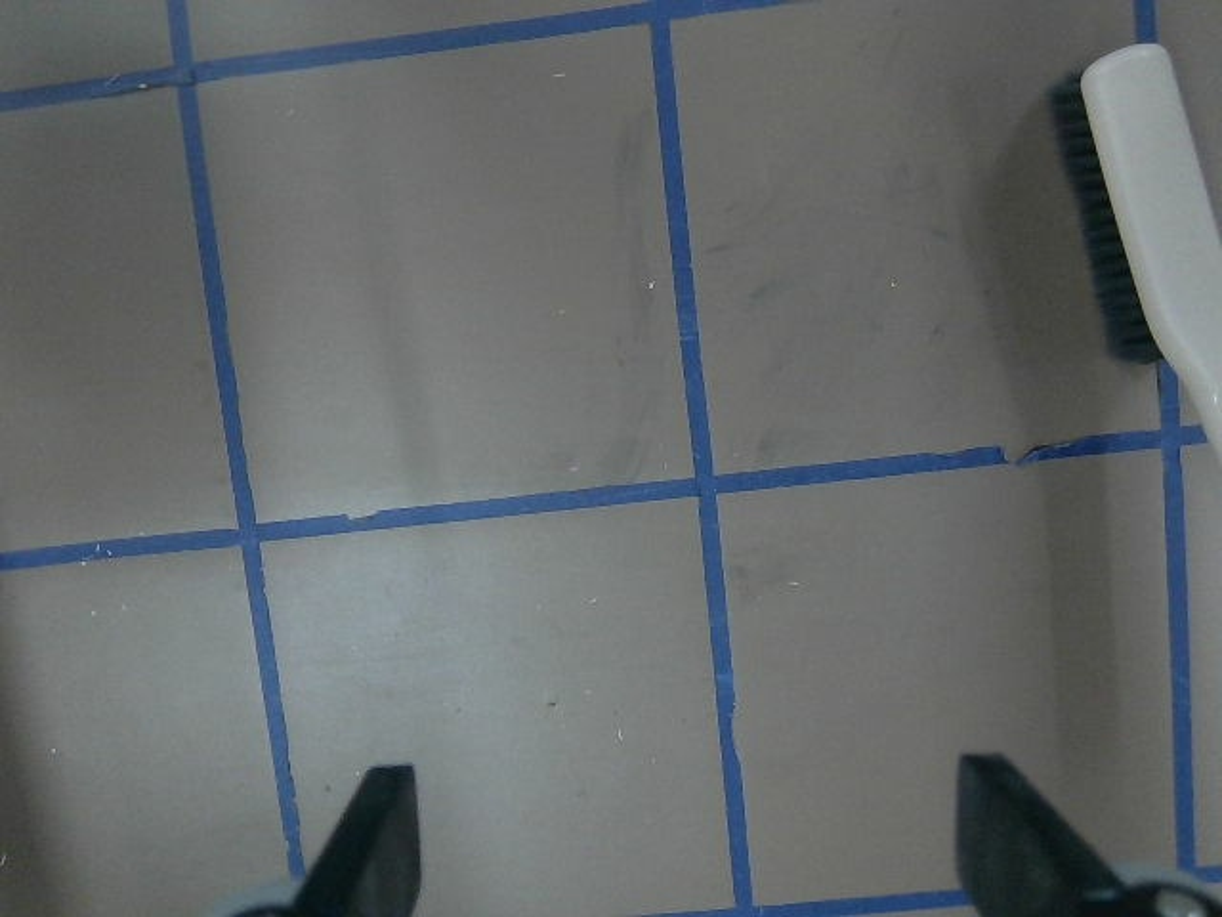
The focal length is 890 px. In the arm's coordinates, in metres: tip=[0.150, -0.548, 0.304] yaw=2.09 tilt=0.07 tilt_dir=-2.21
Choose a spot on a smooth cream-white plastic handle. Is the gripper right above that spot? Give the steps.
Smooth cream-white plastic handle: pixel (1138, 123)
Spot straight below the gripper: (661, 550)
Gap right in the image: about 0.215 m
Gap up in the image: about 0.194 m
Image right, in the arm's axes = (cos(yaw), sin(yaw)) = (cos(2.09), sin(2.09)) = (-0.496, 0.868)
Image up, in the arm's axes = (-sin(yaw), cos(yaw)) = (-0.868, -0.496)
Move = gap right * image right + gap up * image up = 0.215 * (-0.496, 0.868) + 0.194 * (-0.868, -0.496) = (-0.275, 0.090) m
Target = tip + move = (0.150, -0.548) + (-0.275, 0.090) = (-0.125, -0.458) m
Length of the move = sqrt((-0.275)^2 + 0.090^2) = 0.289 m
Lined up (within 0.02 m)? 0.289 >= 0.02, so no
